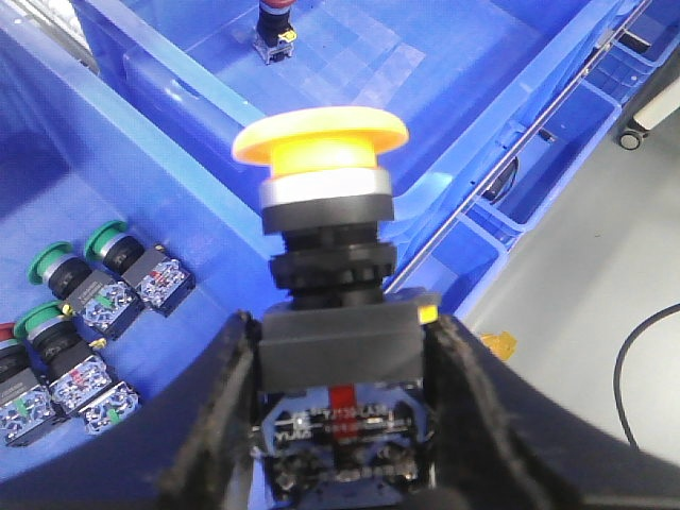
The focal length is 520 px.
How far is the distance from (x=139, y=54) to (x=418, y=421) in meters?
0.305

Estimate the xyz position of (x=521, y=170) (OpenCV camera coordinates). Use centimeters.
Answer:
(43.6, -14.7, 126.5)

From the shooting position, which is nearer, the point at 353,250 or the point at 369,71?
the point at 353,250

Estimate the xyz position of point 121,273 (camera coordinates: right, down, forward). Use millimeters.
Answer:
(-163, 31, 388)

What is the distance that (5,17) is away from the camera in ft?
1.017

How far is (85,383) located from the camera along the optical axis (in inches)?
13.60

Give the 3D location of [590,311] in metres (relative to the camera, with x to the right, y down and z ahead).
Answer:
(0.636, 0.205, 1.339)

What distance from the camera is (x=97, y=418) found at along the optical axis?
338 millimetres

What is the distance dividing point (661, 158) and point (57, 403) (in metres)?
1.736

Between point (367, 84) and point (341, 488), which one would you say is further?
point (367, 84)

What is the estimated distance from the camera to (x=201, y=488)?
0.071 meters

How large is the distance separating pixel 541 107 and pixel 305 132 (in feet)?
1.564

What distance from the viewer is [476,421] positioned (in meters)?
0.083

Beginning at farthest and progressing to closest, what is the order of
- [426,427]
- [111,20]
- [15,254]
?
[15,254] > [111,20] > [426,427]

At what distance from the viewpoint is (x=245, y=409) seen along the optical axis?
0.096 m

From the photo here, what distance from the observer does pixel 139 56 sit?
1.081 ft

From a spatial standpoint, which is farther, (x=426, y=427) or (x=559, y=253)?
(x=559, y=253)

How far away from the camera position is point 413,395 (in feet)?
0.337

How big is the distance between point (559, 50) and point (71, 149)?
0.359 meters

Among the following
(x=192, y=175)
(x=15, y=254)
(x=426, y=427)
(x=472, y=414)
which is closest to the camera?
(x=472, y=414)

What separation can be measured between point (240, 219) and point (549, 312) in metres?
1.232

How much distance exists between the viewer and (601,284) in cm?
137.8
